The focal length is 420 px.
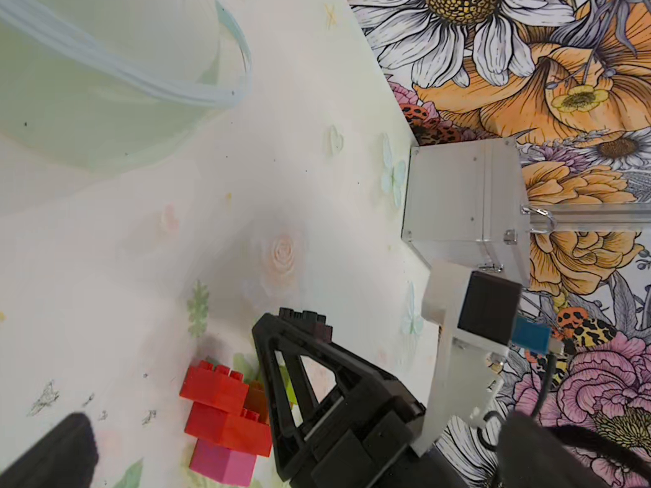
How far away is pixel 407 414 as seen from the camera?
0.700 feet

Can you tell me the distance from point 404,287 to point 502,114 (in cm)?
30.3

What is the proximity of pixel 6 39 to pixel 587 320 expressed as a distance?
943mm

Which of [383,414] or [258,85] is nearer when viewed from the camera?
[383,414]

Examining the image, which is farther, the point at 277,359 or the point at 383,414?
the point at 277,359

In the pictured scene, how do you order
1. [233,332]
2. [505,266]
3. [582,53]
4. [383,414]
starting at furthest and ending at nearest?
[505,266], [582,53], [233,332], [383,414]

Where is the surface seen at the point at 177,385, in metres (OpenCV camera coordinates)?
(-0.101, 0.088, 0.287)

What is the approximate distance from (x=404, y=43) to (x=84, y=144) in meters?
0.472

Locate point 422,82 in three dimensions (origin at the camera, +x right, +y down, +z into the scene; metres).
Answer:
(0.147, -0.234, 0.633)

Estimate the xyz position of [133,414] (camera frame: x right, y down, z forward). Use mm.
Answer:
(-117, 96, 256)

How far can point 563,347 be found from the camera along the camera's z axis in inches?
32.97

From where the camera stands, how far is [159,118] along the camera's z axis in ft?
0.865

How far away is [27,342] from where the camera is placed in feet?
0.662

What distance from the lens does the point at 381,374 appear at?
0.235 metres

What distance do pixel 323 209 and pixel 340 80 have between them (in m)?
0.153

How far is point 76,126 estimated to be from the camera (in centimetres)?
21.6

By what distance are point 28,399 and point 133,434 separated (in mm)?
71

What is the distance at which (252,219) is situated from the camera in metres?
0.350

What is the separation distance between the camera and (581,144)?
2.315 ft

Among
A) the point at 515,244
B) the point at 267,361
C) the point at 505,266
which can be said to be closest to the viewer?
the point at 267,361

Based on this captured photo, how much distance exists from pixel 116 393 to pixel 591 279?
34.69 inches

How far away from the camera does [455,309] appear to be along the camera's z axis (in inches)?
9.14

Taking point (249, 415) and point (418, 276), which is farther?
point (418, 276)
